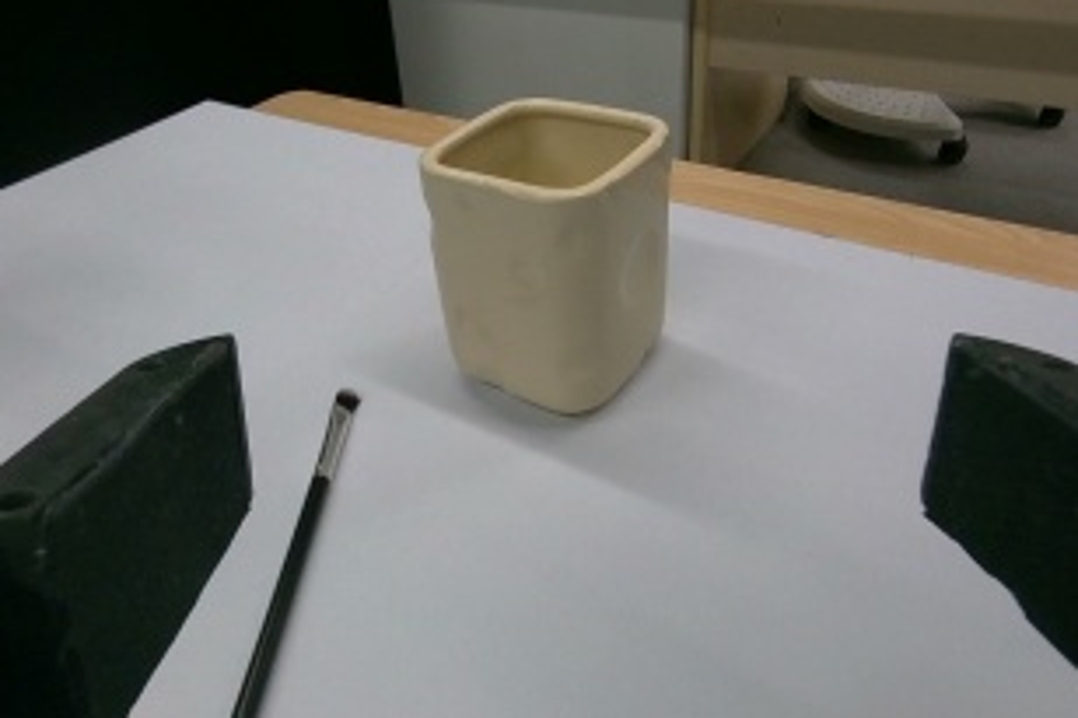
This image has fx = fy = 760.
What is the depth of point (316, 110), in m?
0.709
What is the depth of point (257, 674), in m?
0.236
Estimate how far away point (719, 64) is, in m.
1.524
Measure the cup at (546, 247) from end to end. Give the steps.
Actual size ≈ 13.2 cm
Edge pixels: (546, 99), (546, 408)
Size in the image = 408 - 99 = 309 px
